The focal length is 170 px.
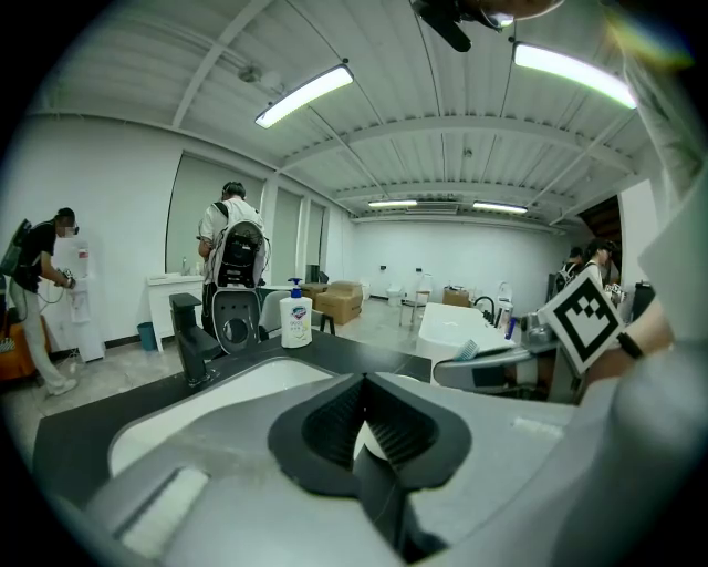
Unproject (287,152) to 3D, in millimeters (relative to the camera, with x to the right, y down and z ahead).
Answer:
(-1192, -2273, 2284)

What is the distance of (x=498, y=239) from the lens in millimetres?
3412

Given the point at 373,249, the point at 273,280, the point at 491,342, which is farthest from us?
the point at 373,249

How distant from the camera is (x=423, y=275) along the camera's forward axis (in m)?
4.33

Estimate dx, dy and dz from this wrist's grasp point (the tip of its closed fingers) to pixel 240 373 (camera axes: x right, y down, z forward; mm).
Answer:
(-289, 160, 218)

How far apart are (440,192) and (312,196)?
2.82m

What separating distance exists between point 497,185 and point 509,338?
3.03 m

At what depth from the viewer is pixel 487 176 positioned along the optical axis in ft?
7.26

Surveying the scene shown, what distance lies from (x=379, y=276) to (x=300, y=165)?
344.2cm

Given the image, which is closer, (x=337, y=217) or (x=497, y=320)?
(x=497, y=320)

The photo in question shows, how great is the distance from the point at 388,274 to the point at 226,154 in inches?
177.70

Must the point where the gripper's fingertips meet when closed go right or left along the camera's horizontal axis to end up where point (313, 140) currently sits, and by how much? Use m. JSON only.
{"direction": "left", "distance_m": 0.659}

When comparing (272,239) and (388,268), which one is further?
(388,268)

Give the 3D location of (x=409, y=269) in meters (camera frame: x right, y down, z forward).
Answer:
(1.460, -0.433, 4.479)

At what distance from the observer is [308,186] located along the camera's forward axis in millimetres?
3225

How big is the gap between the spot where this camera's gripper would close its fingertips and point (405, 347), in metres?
2.37

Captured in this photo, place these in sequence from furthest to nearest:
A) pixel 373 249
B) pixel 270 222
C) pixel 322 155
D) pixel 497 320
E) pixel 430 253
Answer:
1. pixel 373 249
2. pixel 430 253
3. pixel 270 222
4. pixel 322 155
5. pixel 497 320

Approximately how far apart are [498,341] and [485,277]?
355.6cm

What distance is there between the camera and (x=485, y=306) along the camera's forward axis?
12.242 ft

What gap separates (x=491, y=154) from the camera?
1661mm

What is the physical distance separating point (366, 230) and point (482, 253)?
10.659 feet

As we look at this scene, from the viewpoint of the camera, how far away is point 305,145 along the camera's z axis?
6.990 ft

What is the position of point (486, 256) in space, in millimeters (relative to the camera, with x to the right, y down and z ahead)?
(3284, -739, 3603)

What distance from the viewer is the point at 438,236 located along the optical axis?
4.05 meters

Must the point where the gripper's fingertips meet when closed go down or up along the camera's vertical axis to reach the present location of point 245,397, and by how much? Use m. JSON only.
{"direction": "down", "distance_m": 0.178}

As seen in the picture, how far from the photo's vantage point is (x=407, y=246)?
4.41m

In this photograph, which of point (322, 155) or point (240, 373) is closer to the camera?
point (240, 373)
